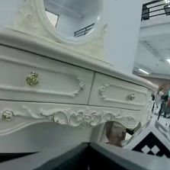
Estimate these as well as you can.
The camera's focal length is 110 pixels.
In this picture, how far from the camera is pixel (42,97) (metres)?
0.295 m
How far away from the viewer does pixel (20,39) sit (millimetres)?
221 mm
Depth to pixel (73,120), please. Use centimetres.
36.4 cm
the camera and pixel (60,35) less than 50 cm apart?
No
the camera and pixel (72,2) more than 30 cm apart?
Yes
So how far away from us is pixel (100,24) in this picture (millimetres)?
833 mm
